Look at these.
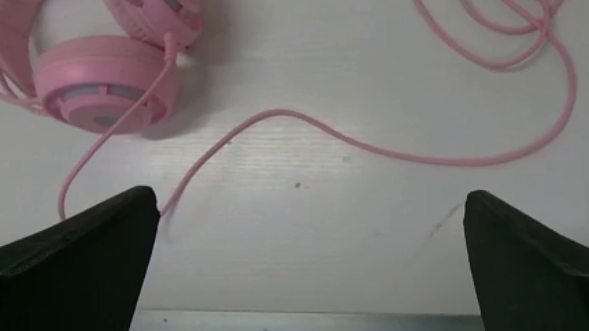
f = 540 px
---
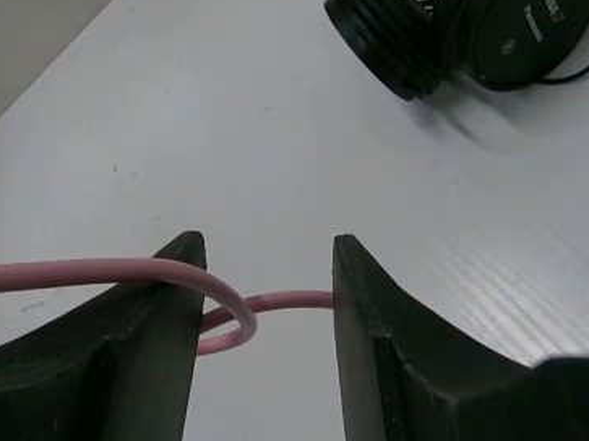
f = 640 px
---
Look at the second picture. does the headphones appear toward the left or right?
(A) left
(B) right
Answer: (B)
